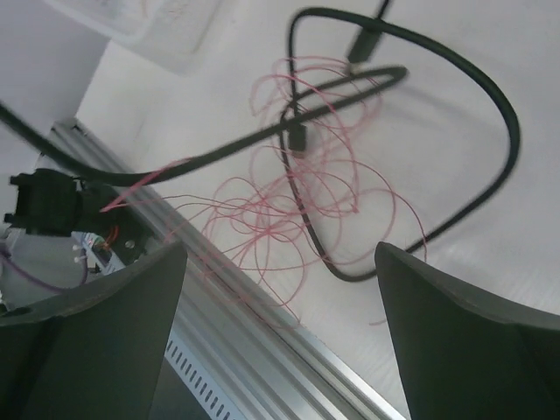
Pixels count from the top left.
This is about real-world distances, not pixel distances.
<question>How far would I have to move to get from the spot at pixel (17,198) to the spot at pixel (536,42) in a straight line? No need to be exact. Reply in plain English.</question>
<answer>The spot at pixel (17,198) and the spot at pixel (536,42) are 0.57 meters apart.</answer>
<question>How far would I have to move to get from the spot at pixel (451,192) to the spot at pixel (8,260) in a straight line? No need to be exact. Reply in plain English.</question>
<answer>The spot at pixel (451,192) and the spot at pixel (8,260) are 0.85 meters apart.</answer>
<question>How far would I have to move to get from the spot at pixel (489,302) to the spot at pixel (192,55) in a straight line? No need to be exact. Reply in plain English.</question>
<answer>The spot at pixel (489,302) and the spot at pixel (192,55) are 0.53 meters apart.</answer>
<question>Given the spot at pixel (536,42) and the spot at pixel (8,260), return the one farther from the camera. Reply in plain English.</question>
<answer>Looking at the spot at pixel (536,42) and the spot at pixel (8,260), the one further back is the spot at pixel (8,260).</answer>
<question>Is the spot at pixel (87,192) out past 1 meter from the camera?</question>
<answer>No</answer>
